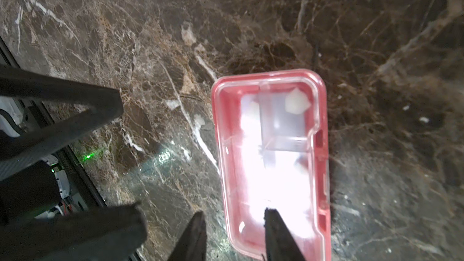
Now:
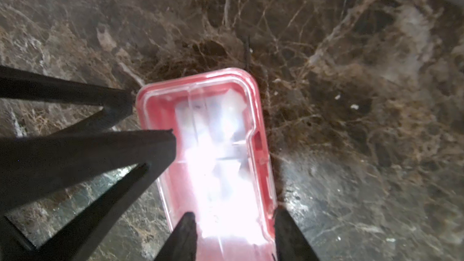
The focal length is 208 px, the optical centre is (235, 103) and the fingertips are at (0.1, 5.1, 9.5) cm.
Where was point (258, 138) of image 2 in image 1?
[320, 137]
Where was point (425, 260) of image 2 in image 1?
out of view
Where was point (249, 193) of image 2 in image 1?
[303, 186]
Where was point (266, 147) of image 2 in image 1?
[326, 146]
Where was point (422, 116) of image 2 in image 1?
out of view
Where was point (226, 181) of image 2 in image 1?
[282, 172]
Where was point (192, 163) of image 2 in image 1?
[251, 150]
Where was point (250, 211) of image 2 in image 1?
[302, 203]
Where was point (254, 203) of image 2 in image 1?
[308, 196]
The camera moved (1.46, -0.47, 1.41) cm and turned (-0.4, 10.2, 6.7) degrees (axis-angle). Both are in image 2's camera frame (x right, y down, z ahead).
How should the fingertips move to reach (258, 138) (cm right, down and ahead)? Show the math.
In image 1: (320, 137)
Lens distortion: small
Without the rotation = (320, 137) rotated by (0.4, -10.2, -6.7) degrees = (282, 126)
Disparity in x = 282 - 258 = 24 px
Pixels from centre = 282 - 235 = 47 px
Depth = (focal length × move right - pixels from centre × move ahead) / disparity = (208 × 1.46 - 47 × 1.41) / 24 = (303.68 - 66.27) / 24 = 237.41 / 24 = 9.9 cm
Right of the camera ≈ 1.1 cm
Down from the camera ≈ 1.5 cm
Offset = (right, down, depth) - fingertips = (1.1, 1.5, 9.9) - (0.1, 5.1, 9.5) = (1.0, -3.6, 0.4) cm
If I closed now, would that point be between the fingertips? no
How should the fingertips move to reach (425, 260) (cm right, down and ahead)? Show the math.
In image 1: out of view, so can't triangulate
Depth by eye ≈ 11.2 cm
Right of the camera ≈ 10.3 cm
Down from the camera ≈ 7.9 cm
Offset = (right, down, depth) - fingertips = (10.3, 7.9, 11.2) - (0.1, 5.1, 9.5) = (10.2, 2.8, 1.7) cm
If I closed now, would that point be between the fingertips? no
